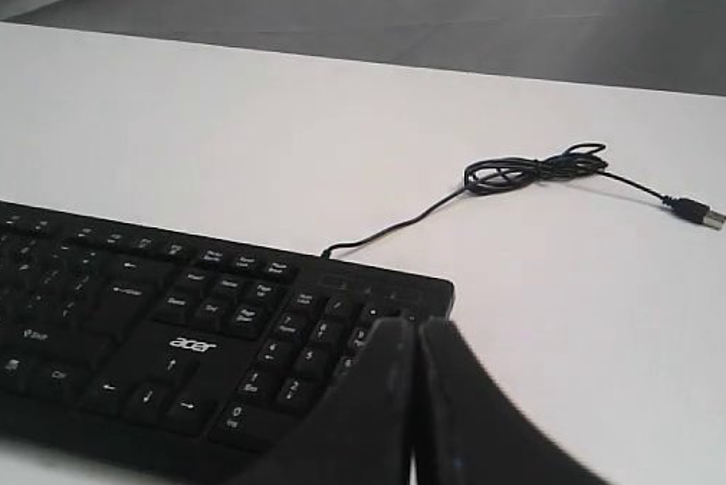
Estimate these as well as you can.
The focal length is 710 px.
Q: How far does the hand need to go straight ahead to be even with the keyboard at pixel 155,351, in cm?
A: 19.8 cm.
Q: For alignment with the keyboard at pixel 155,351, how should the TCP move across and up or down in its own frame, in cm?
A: Left: 12.0 cm; down: 11.1 cm.
